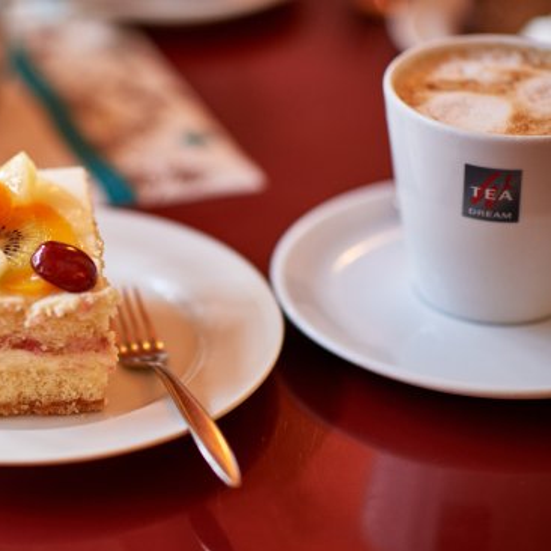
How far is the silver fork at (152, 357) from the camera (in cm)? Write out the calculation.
Endpoints: (120, 289), (237, 487)
Real span ≈ 7.9 cm
Apparent span = √((237 − 120)² + (487 − 289)²) = 230 px
Focal length ≈ 1830 px
Depth = focal length × real span ÷ apparent span = 1830 × 7.9 ÷ 230 = 62.9 cm
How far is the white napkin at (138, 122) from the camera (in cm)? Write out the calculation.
Endpoints: (13, 36), (263, 186)
Real span ≈ 14.1 cm
Apparent span = √((263 − 13)² + (186 − 36)²) = 292 px
Depth = focal length × real span ÷ apparent span = 1830 × 14.1 ÷ 292 = 88.4 cm
